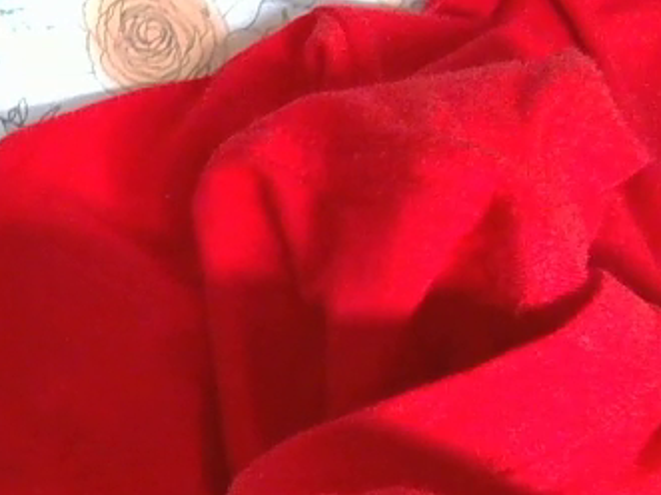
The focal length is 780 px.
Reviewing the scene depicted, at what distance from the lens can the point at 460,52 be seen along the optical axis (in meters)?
0.233

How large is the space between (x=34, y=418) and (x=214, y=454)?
38 mm

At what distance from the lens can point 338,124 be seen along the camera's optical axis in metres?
0.169

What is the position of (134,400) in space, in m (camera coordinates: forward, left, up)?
(0.159, 0.041, -0.032)

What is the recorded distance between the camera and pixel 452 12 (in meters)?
0.250

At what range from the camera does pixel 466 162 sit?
0.160 meters

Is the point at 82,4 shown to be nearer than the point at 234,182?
No

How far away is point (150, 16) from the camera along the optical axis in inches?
8.31

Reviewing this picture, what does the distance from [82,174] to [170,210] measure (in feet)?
0.073

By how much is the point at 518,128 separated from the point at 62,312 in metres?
0.105

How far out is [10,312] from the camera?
6.09 inches

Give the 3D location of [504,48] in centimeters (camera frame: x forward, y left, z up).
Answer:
(24.1, -5.0, 5.8)

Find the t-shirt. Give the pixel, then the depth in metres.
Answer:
[418,284], 0.161 metres

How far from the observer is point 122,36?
0.675 feet

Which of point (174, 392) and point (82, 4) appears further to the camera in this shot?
point (82, 4)

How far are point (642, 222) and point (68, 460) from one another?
0.612ft

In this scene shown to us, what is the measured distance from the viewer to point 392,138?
0.164m

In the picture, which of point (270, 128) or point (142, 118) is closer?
point (270, 128)
